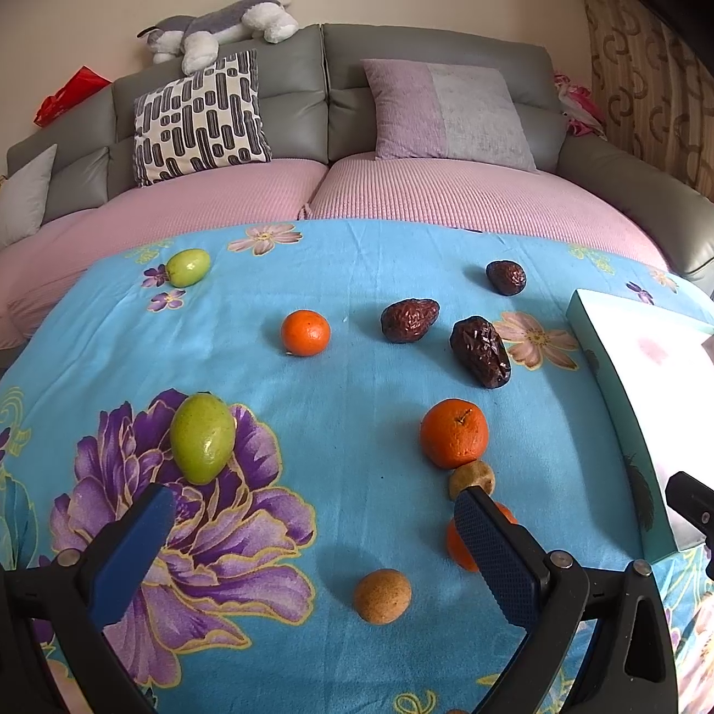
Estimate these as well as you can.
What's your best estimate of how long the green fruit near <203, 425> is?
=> 5.2 cm
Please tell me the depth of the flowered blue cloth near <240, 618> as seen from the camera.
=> 13.2 cm
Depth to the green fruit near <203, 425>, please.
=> 17.6 cm
